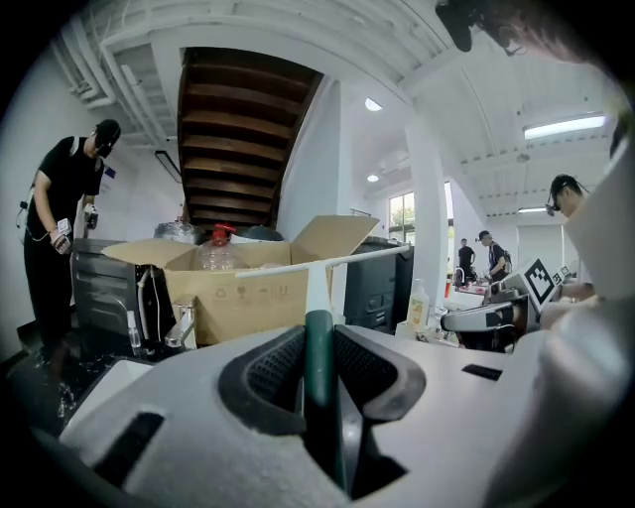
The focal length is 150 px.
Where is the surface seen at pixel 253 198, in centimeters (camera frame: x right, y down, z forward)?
(-96.6, -81.1, 208.6)

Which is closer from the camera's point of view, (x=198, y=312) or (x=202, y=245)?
(x=198, y=312)

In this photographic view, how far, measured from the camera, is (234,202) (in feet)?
6.510

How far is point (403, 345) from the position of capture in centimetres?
6.5

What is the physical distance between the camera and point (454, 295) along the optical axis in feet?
4.444

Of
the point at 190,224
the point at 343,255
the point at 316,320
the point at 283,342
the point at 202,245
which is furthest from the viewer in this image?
the point at 190,224

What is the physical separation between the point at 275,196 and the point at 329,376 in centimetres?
218.5

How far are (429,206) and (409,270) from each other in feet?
2.076

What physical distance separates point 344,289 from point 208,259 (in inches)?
28.12

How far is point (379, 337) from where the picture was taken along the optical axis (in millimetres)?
80

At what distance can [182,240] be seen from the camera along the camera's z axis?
3.756 ft

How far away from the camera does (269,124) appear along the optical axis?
1246 millimetres

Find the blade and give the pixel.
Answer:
(298, 266)

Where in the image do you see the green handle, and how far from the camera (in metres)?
(317, 347), 0.092 metres

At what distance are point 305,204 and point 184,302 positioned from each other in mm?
1164

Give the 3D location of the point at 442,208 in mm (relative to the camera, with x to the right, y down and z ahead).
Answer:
(1033, -365, 1011)

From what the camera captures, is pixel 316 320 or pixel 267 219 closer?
pixel 316 320

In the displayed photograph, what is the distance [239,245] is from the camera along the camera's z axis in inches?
34.13

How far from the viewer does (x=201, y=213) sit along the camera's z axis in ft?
6.353
